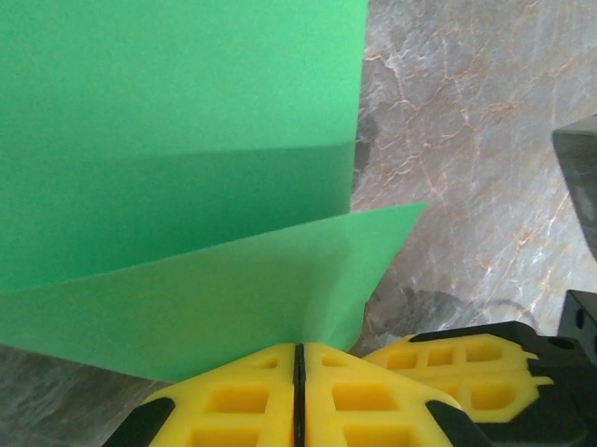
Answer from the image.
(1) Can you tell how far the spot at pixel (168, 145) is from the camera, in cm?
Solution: 6.5 centimeters
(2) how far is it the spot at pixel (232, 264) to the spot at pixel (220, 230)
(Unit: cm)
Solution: 0.7 centimeters
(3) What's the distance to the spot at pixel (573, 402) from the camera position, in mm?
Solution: 82 millimeters
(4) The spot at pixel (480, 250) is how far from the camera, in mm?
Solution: 175 millimeters
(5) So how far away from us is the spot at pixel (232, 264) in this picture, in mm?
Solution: 76 millimeters
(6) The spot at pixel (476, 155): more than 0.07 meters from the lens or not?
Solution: yes
